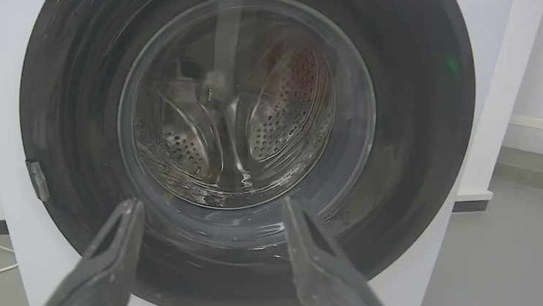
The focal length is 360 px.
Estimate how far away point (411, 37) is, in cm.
35.4
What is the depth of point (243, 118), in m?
0.473
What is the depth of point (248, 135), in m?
0.486
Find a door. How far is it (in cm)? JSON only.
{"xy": [70, 116], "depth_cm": 37.9}
